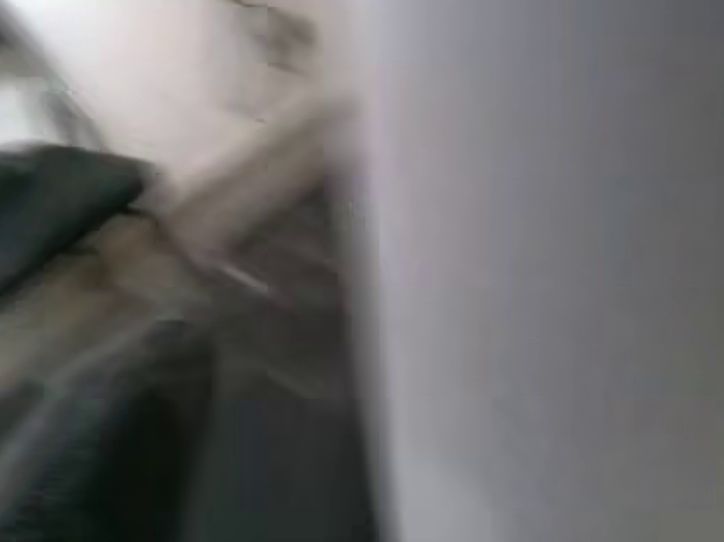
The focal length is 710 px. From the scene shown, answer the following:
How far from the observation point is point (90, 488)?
0.221 feet

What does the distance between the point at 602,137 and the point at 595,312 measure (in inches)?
0.65

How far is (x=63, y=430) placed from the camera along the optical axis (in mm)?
70

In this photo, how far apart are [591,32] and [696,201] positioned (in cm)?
1.5

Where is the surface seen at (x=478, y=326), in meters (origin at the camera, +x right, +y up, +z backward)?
(0.008, -0.004, -0.050)

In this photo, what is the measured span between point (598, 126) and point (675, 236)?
1.0cm

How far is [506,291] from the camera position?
47 millimetres

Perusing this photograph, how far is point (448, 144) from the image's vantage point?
0.061 meters

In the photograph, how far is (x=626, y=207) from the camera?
0.056m

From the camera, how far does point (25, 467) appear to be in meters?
0.066

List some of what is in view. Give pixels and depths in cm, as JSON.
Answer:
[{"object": "gripped leg", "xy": [642, 261], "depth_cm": 4.3}]

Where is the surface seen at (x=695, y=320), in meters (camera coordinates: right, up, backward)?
(0.020, -0.003, -0.042)

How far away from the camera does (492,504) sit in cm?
5.9

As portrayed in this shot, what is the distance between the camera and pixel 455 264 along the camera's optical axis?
4.8 cm
